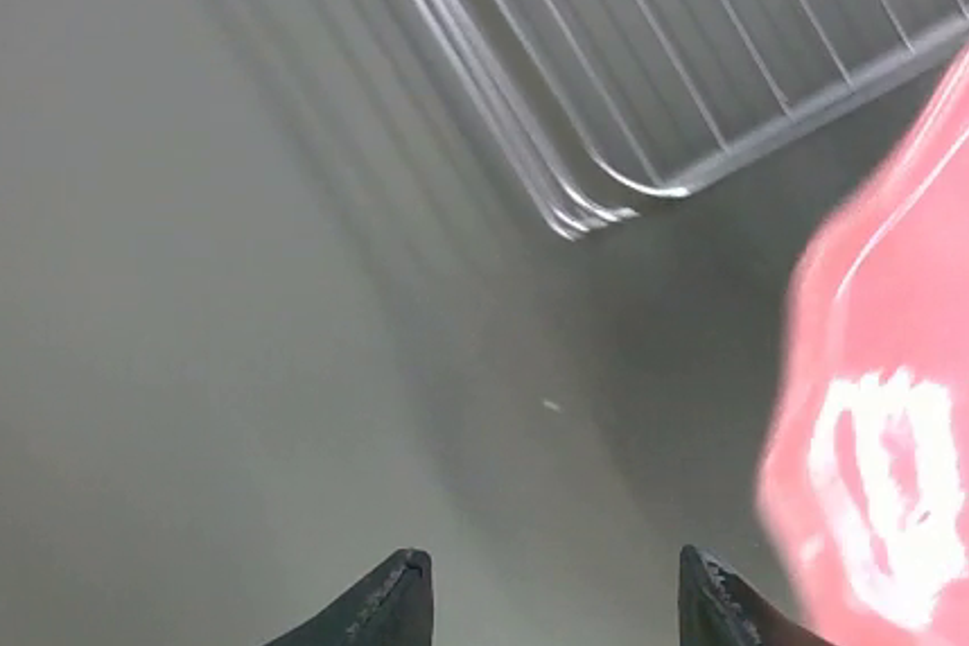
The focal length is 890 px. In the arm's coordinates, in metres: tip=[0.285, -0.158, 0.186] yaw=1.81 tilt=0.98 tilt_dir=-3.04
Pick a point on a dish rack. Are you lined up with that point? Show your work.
Dish rack: pixel (638, 55)
Where the gripper would land if it went straight down: (463, 557)
Offset right in the picture ≈ 0.064 m
Offset up in the picture ≈ 0.191 m
Picture right, in the arm's axes = (cos(yaw), sin(yaw)) = (cos(1.81), sin(1.81)) = (-0.237, 0.972)
Picture up, in the arm's axes = (-sin(yaw), cos(yaw)) = (-0.972, -0.237)
Move = offset right · picture right + offset up · picture up = 0.064 · (-0.237, 0.972) + 0.191 · (-0.972, -0.237) = (-0.201, 0.017) m
Goal = tip + move = (0.285, -0.158) + (-0.201, 0.017) = (0.084, -0.141) m
Distance to move = √((-0.201)² + 0.017²) = 0.202 m
Lined up (within 0.02 m)? 0.202 ≥ 0.02, so no
